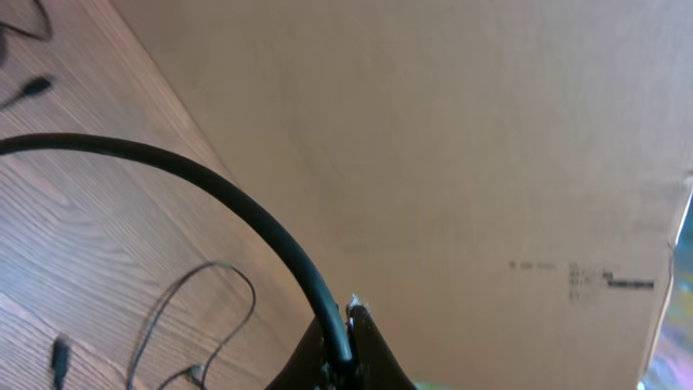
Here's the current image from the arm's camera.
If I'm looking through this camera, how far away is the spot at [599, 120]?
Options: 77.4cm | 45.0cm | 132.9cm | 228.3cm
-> 45.0cm
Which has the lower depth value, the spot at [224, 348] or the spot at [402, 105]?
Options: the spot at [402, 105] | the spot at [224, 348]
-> the spot at [402, 105]
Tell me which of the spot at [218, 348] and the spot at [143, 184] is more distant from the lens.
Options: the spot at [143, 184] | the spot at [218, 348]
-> the spot at [218, 348]
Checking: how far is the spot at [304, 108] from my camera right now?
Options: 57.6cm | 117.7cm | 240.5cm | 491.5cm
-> 57.6cm
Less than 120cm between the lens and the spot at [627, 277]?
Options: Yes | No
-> Yes
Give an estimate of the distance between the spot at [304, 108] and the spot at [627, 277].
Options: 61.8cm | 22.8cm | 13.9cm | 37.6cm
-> 61.8cm
